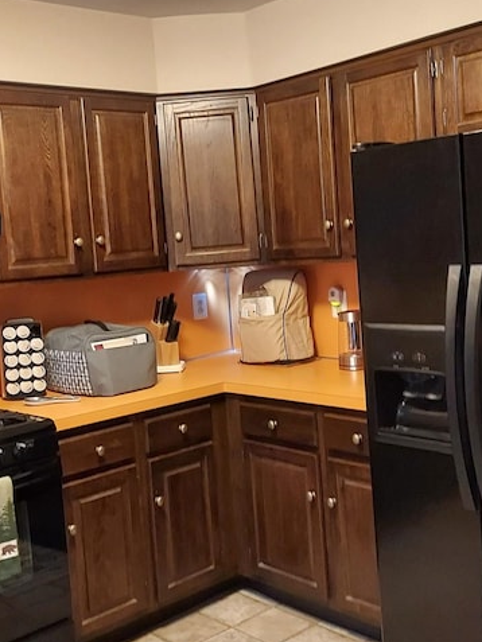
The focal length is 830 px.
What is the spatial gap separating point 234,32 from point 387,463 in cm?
197

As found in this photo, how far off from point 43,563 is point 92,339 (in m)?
0.81

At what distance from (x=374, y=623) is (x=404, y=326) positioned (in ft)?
3.82

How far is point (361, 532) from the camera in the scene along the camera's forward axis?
9.43ft

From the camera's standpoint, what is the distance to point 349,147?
312 cm

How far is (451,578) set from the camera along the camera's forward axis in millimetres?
2397

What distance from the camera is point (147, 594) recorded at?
3.08m

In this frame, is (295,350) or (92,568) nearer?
(92,568)

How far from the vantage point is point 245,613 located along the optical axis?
10.7 feet

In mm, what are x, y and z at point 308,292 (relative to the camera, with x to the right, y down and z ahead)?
(307, -130, 3738)

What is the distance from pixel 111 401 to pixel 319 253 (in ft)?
3.27

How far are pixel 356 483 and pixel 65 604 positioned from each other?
1.05 metres

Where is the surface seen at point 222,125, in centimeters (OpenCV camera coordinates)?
(-8, -82, 344)

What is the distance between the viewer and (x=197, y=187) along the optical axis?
344 cm

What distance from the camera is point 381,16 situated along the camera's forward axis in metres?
2.97

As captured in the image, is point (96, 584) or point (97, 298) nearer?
point (96, 584)

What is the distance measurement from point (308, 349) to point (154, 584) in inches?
46.2

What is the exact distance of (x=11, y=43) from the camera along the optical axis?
3017 mm

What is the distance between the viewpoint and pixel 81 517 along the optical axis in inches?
113

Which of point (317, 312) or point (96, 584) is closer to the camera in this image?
point (96, 584)

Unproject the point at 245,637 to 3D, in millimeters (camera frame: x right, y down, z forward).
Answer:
(17, 1154, 3072)
